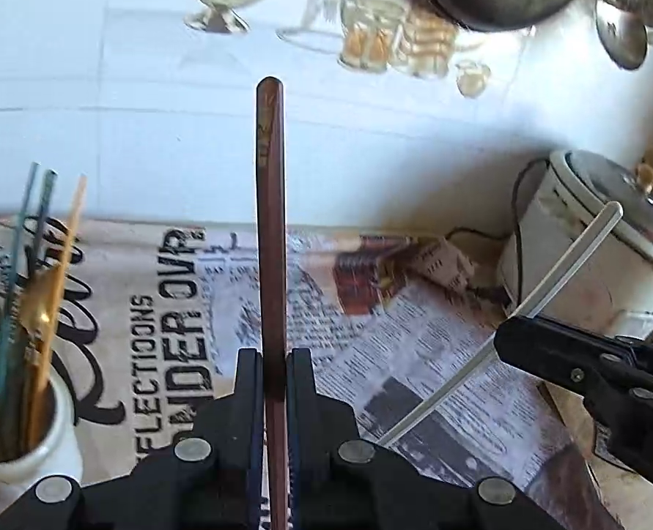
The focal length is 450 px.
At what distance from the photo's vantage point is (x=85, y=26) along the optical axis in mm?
297

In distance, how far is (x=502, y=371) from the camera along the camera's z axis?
1.630 feet

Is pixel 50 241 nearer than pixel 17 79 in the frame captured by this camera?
No

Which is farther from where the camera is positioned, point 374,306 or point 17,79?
point 374,306

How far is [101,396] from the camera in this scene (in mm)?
336

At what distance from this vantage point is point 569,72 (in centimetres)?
49.4

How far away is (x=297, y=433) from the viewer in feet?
0.279

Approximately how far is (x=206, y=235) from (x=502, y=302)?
15.15 inches

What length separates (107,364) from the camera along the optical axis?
360 mm

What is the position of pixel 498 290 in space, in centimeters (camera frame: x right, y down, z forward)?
(23.0, 3.4, 57.0)

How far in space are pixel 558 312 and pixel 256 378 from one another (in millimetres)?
489

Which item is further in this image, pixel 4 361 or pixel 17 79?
pixel 17 79

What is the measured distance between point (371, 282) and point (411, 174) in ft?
0.460

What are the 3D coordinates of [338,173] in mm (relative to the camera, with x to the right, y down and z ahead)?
(15, -100, 492)

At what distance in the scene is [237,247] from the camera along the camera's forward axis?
462 millimetres

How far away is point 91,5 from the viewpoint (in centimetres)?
28.8

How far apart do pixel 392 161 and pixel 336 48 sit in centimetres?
15.6

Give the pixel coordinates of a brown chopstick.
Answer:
[270, 232]
